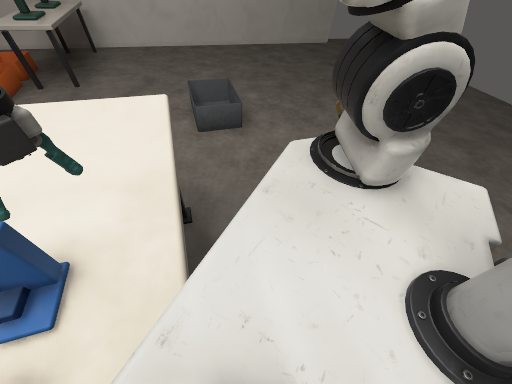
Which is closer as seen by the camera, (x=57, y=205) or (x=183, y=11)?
(x=57, y=205)

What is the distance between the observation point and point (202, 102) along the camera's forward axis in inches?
108.69

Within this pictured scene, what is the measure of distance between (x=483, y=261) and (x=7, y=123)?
460 millimetres

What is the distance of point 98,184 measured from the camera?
634mm

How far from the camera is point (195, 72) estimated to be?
11.307 ft

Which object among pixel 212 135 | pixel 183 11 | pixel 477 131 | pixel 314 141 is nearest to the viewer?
pixel 314 141

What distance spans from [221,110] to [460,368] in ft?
7.643

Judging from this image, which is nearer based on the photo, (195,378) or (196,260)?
(195,378)

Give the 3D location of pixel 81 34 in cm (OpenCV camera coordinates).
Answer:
(-298.6, -269.5, 380.1)

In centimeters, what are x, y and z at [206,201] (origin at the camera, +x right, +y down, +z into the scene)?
(-37.9, 7.3, 170.0)

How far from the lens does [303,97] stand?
305.3cm

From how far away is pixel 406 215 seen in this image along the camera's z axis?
25.0 centimetres

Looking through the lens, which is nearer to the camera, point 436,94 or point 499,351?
point 499,351

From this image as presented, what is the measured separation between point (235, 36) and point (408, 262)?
5390 millimetres

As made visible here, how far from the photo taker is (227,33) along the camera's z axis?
4.422 metres

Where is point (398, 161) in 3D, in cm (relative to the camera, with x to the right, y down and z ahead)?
(15.6, -3.3, 24.3)

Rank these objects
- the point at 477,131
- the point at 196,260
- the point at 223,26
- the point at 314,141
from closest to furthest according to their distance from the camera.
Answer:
1. the point at 314,141
2. the point at 196,260
3. the point at 477,131
4. the point at 223,26

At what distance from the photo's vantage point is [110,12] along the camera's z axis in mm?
3717

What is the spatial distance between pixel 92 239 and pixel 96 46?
16.528 ft

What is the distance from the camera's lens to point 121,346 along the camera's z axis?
0.383 metres

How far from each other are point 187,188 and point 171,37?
3914 millimetres

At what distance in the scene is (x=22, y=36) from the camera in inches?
142.13

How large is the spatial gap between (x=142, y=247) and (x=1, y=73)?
3.885m
